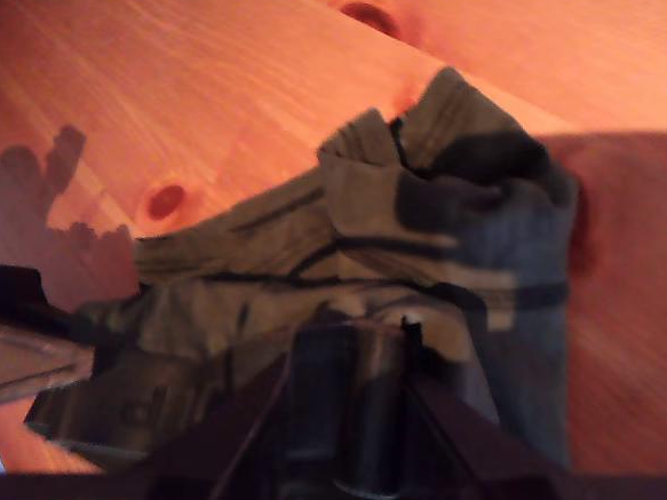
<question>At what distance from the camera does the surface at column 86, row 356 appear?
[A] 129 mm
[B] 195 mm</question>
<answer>[B]</answer>
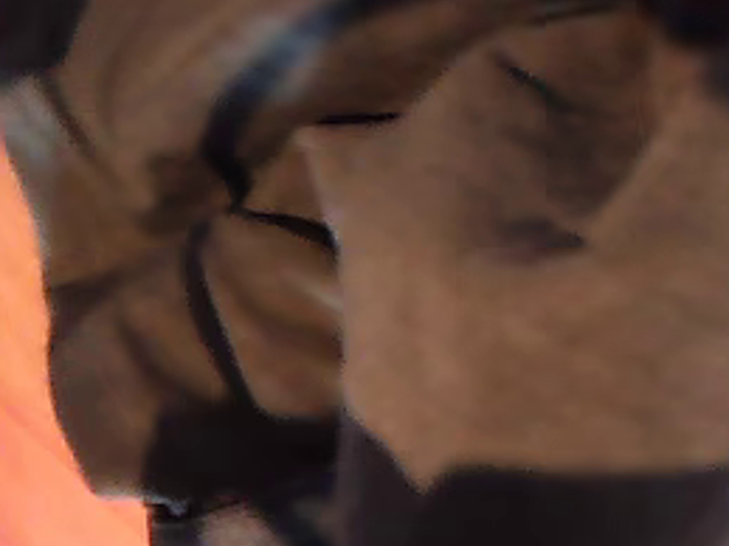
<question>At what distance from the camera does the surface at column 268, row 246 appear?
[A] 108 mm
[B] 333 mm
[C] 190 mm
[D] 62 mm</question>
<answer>[C]</answer>
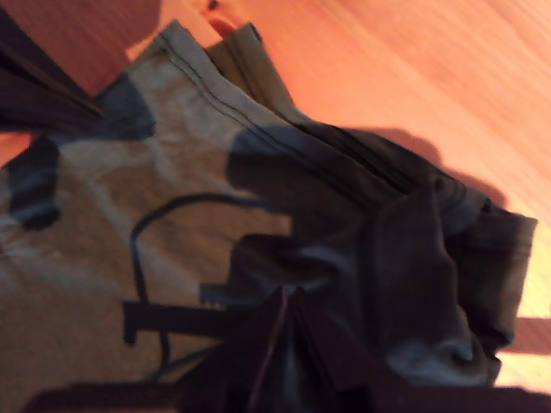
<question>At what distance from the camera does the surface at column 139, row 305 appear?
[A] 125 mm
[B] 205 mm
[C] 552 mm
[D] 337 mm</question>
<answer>[B]</answer>
